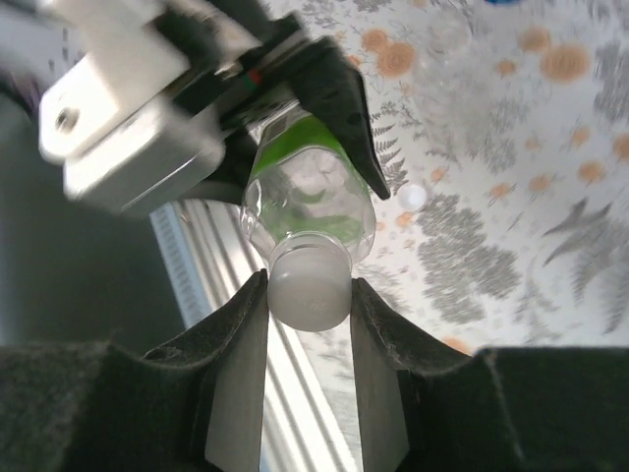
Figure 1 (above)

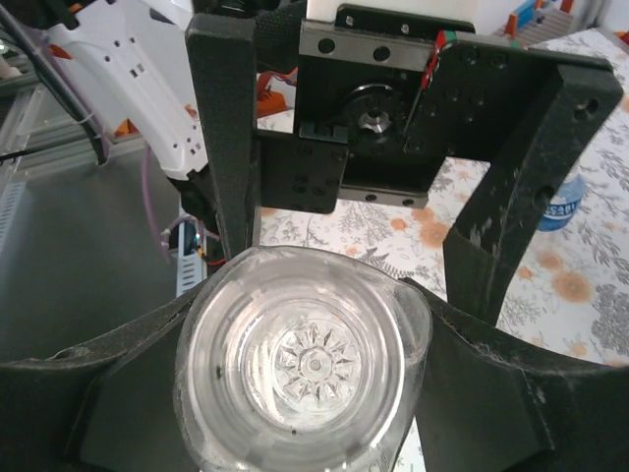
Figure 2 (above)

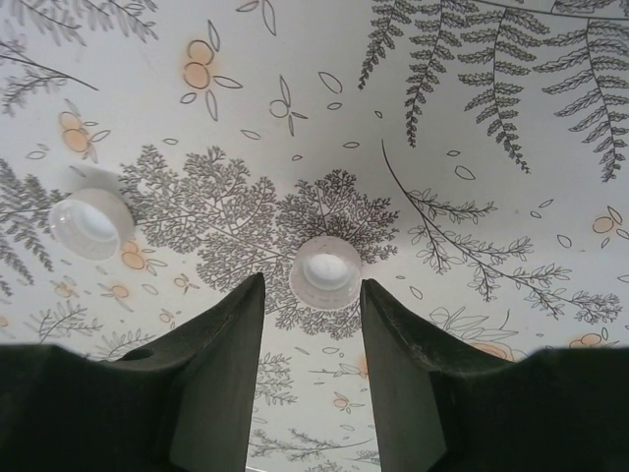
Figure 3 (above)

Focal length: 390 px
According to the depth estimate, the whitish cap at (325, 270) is 0.162 m from the camera.
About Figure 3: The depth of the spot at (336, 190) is 0.155 m.
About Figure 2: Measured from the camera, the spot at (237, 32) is 0.118 m away.
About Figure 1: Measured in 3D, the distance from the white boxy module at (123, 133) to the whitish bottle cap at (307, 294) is 0.075 m.
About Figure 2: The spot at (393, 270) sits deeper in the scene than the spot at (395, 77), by 0.374 m.
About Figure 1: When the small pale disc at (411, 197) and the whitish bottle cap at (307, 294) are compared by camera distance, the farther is the small pale disc.
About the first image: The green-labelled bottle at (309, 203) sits 0.167 m from the camera.
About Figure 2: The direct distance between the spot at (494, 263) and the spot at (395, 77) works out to 0.082 m.
